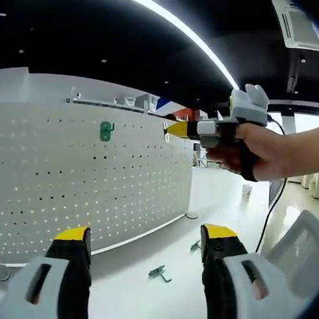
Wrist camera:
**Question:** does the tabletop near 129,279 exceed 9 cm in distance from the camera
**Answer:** Yes.

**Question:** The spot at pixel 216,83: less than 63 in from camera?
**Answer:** No.

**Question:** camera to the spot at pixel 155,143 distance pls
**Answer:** 40.7 cm.

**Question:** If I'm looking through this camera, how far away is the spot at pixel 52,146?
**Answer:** 21.2 cm.

